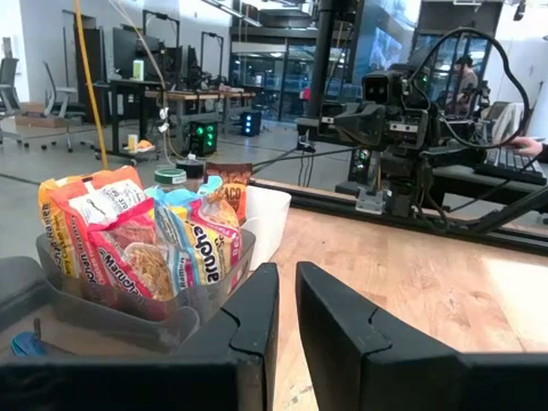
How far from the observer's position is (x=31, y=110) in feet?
15.326

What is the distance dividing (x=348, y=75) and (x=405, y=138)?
534 millimetres

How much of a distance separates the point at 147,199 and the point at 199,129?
178.90 inches

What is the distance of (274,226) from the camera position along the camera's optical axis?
508mm

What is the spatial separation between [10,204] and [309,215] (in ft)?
9.581

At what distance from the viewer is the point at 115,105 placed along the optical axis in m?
4.123

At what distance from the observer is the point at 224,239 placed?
1.090 ft

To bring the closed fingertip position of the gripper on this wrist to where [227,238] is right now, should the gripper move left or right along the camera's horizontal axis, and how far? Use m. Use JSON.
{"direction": "left", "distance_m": 0.045}

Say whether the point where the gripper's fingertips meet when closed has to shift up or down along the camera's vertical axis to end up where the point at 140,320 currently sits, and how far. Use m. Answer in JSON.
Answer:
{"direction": "down", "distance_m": 0.079}

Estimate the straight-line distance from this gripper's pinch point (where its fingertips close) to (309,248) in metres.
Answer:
0.488

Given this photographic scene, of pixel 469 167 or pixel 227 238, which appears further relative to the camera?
pixel 469 167

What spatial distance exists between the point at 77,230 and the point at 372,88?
48.5 cm

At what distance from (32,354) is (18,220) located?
8.979 ft

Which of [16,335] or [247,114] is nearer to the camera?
[16,335]

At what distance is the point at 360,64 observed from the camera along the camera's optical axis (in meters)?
1.045

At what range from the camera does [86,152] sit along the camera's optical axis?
176.43 inches

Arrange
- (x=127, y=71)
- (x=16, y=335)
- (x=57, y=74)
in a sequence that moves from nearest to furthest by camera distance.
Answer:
(x=16, y=335) < (x=127, y=71) < (x=57, y=74)

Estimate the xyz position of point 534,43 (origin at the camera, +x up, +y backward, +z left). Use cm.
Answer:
(182.3, -436.0, -293.3)

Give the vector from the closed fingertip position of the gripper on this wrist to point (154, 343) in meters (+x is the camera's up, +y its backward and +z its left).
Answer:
(-0.101, -0.208, 0.108)

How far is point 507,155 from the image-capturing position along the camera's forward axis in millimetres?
1113

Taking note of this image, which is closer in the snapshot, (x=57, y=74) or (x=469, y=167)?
(x=469, y=167)

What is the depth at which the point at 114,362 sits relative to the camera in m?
0.034

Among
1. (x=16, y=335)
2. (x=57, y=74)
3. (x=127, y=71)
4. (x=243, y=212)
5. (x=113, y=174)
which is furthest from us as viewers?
(x=57, y=74)

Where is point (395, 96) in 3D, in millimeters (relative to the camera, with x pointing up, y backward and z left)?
(170, -590, -188)

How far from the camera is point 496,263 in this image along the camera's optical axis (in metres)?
0.618

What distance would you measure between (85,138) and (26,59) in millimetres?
1254

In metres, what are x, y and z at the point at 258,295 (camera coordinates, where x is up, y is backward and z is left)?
(-0.020, -0.081, 0.004)
